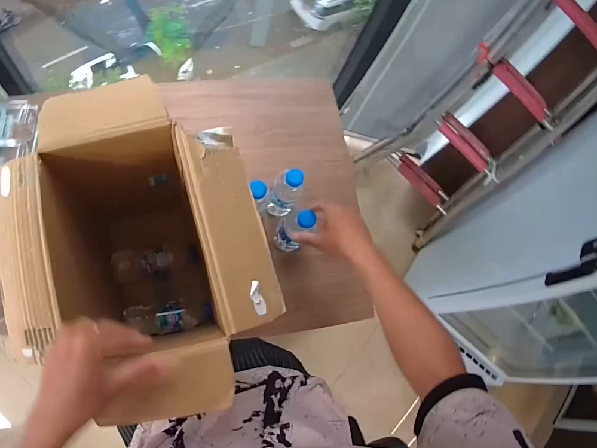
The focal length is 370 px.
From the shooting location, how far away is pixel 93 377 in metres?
0.26

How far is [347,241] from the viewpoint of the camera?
20.23 inches

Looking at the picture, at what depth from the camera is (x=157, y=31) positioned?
530.8cm

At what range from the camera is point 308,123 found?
0.82 meters

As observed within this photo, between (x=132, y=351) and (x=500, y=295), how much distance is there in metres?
1.45

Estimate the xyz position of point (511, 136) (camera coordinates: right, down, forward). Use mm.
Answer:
(978, -321, 1418)

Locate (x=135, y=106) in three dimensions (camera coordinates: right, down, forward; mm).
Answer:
(-183, -132, 372)

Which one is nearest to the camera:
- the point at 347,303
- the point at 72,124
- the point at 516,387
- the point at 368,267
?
the point at 72,124

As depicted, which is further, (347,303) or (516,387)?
(516,387)

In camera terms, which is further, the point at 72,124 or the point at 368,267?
the point at 368,267

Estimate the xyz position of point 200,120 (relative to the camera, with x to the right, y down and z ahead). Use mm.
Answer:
(-216, -230, 773)

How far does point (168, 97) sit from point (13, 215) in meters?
0.57

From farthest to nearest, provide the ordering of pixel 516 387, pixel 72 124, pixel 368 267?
pixel 516 387 > pixel 368 267 > pixel 72 124

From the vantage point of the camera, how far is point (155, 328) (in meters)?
0.61

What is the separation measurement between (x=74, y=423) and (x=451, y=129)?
126.5cm

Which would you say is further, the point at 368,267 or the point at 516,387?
the point at 516,387

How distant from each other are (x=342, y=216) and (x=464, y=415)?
0.33 m

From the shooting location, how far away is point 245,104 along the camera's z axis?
2.636 feet

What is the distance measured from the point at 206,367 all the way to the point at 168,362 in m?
0.04

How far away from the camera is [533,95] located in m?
0.85

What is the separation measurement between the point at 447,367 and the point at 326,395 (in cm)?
18.6

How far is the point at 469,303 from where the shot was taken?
1302 mm

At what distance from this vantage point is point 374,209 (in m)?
1.67
